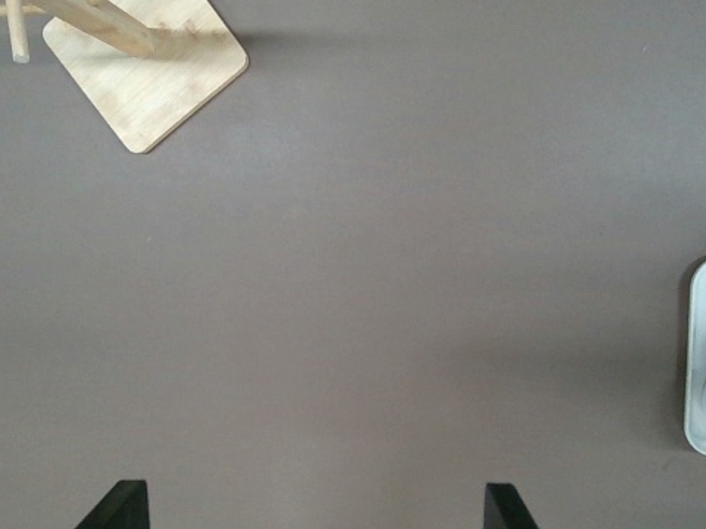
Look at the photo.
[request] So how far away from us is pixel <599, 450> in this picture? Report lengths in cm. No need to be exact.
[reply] About 62 centimeters from the camera.
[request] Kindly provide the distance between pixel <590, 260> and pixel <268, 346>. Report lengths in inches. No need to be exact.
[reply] I'd say 14 inches.
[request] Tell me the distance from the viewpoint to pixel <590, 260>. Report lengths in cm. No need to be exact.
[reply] That's 60 centimeters.
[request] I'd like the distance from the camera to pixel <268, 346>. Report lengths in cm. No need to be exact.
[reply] Roughly 63 centimeters.
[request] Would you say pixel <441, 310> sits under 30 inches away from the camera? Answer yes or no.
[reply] Yes
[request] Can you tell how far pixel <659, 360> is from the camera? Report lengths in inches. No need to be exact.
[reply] Maybe 24 inches.
